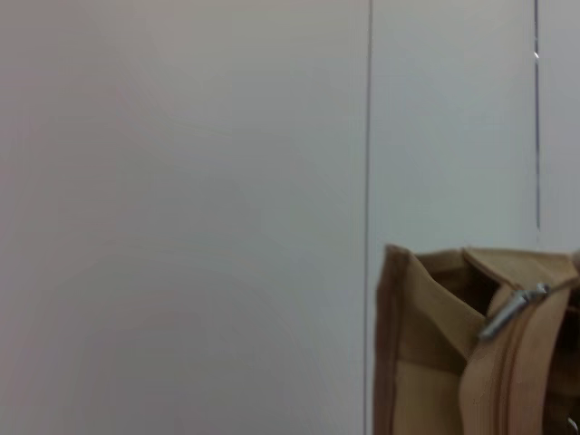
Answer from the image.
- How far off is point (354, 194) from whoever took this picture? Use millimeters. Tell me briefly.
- It's about 612 mm away.
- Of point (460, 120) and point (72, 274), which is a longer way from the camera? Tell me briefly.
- Point (460, 120) is deeper.
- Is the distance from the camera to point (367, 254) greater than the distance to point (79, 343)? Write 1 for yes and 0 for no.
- 1
